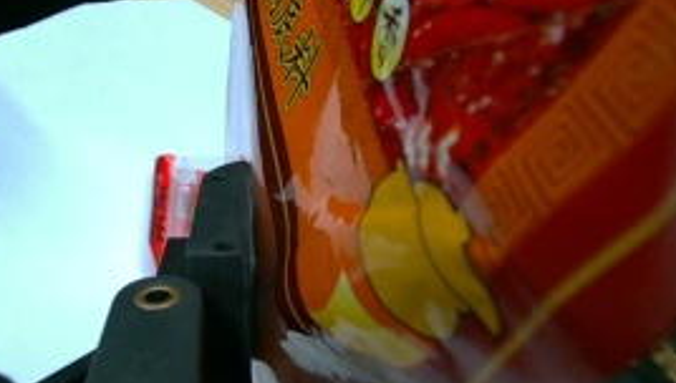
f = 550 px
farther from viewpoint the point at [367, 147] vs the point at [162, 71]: The point at [162, 71]
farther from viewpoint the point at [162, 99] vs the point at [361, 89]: The point at [162, 99]
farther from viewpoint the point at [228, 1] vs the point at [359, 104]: The point at [228, 1]
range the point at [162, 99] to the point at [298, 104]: 0.460 m
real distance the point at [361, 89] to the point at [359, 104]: 0.002 m
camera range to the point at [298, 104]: 0.088 m
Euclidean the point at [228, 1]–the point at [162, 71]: 0.178 m
